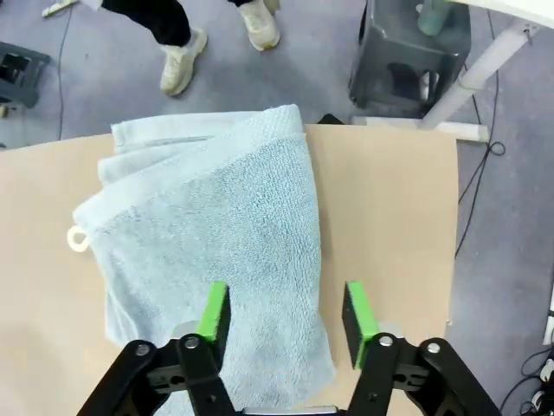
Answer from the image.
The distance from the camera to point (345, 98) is 105.9 cm.
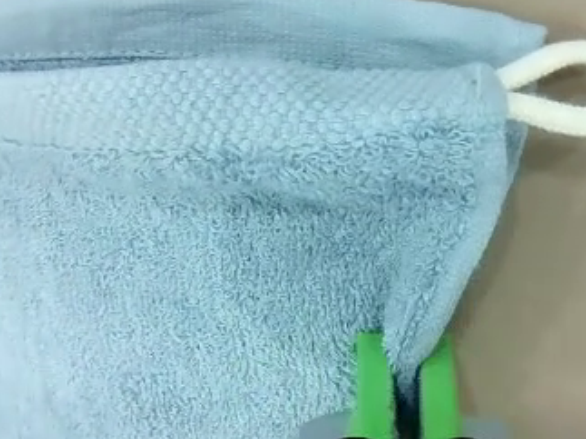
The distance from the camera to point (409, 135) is 12.1 cm.
